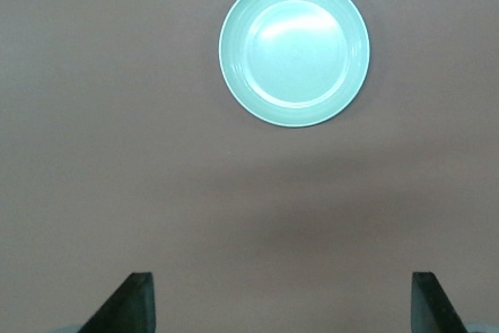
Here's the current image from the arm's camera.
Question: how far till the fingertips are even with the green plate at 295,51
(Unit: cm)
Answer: 43.2

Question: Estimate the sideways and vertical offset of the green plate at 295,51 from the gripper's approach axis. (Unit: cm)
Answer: left by 1.2, up by 11.2

